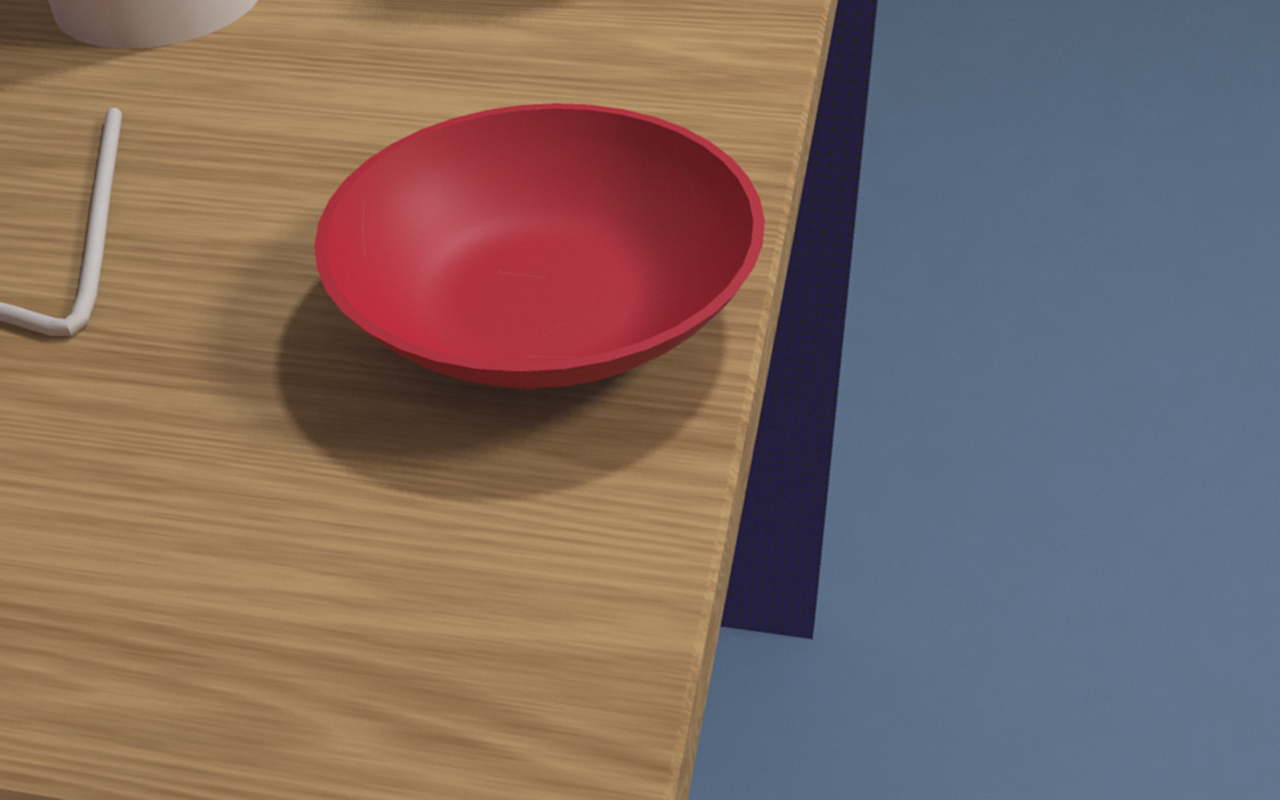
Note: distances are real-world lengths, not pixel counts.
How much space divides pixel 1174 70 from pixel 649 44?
5.903 ft

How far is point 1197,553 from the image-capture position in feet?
4.561

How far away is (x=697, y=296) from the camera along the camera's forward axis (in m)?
0.369

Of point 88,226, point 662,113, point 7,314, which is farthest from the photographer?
point 662,113

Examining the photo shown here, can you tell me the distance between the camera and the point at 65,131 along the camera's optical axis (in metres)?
0.457

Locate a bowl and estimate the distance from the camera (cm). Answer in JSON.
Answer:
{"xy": [540, 242], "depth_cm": 40.0}

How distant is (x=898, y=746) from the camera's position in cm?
123.7

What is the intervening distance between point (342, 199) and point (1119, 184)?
1.662 meters

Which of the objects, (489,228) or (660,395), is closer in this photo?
(660,395)

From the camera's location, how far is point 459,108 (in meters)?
0.461

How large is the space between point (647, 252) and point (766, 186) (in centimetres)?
5.3

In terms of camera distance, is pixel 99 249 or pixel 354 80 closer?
pixel 99 249

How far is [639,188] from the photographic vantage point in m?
0.402

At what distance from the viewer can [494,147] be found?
407 mm

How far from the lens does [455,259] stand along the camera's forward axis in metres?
0.395

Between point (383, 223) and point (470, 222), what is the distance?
0.089 feet

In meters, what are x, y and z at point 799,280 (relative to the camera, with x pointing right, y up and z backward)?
(0.118, 0.089, -1.037)

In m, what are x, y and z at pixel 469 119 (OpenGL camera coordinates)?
(-0.049, 0.081, -0.403)
